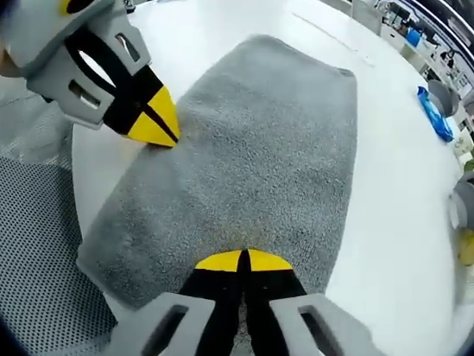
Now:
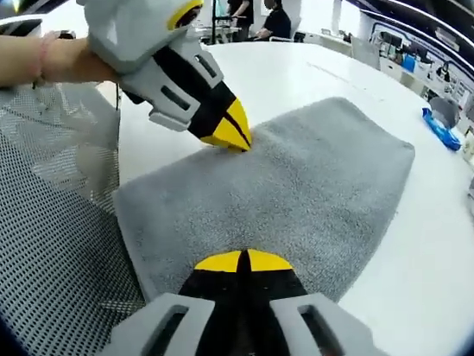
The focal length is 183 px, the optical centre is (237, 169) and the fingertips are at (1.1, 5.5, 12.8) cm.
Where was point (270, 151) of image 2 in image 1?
[207, 131]
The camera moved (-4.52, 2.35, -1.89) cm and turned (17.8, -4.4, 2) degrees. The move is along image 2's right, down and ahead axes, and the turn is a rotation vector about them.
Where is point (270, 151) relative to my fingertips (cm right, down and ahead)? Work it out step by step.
Same point in image 1: (207, 131)
Lens distortion: small
Corrected for the turn = (207, 131) rotated by (-17.8, 4.4, -2) degrees = (221, 189)
Parallax in x = 221 - 270 = -49 px
Pixels from centre = 221 - 237 = -16 px
Depth = (focal length · move right - pixels from centre · move ahead) / parallax = (183 · (-4.52) - (-16) · (-1.89)) / (-49) = (-827.16 - 30.24) / (-49) = -857.4 / (-49) = 17.5 cm
Right of the camera = (x - centre x) · depth / focal length = (270 - 237) · 17.5 / 183 = 3.2 cm
Down from the camera = (y - centre y) · depth / focal length = (151 - 169) · 17.5 / 183 = -1.7 cm
Offset = (right, down, depth) - fingertips = (3.2, -1.7, 17.5) - (1.1, 5.5, 12.8) = (2.1, -7.2, 4.7) cm
Would closing now pinch that exact spot? no
